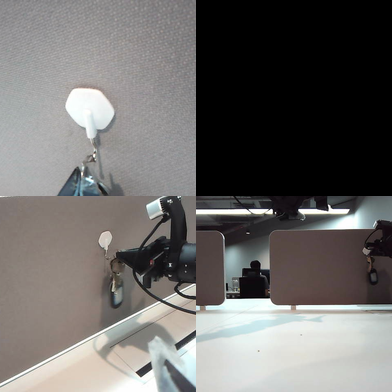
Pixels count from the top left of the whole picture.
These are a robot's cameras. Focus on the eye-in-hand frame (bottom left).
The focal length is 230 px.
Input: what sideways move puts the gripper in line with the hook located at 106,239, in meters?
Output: 0.041 meters to the right
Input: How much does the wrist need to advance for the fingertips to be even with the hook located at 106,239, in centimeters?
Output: 33.8 centimeters
